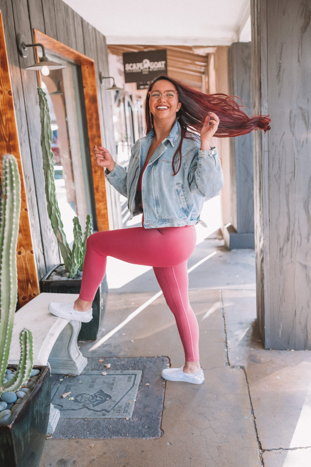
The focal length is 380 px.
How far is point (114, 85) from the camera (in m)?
5.219
